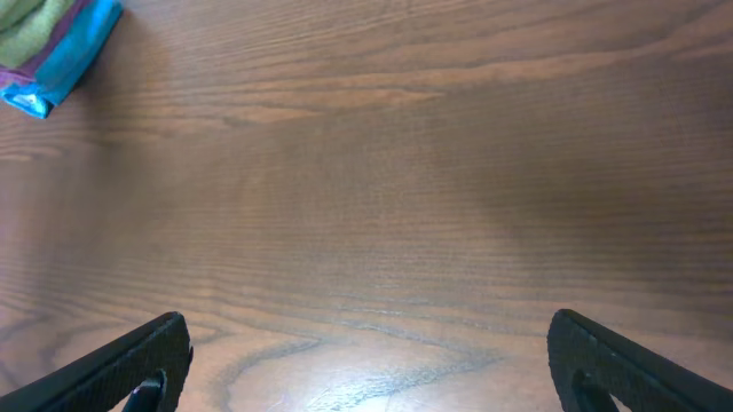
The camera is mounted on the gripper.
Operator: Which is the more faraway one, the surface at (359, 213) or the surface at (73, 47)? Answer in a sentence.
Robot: As for the surface at (359, 213) and the surface at (73, 47), the farther away is the surface at (73, 47).
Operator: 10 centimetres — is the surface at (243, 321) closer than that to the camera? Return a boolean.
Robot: false
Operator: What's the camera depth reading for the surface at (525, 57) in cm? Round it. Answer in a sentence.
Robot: From the viewpoint of this photo, the surface at (525, 57) is 26 centimetres away.
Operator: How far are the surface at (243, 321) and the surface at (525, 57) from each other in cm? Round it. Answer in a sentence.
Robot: Measured in 3D, the distance from the surface at (243, 321) to the surface at (525, 57) is 28 centimetres.
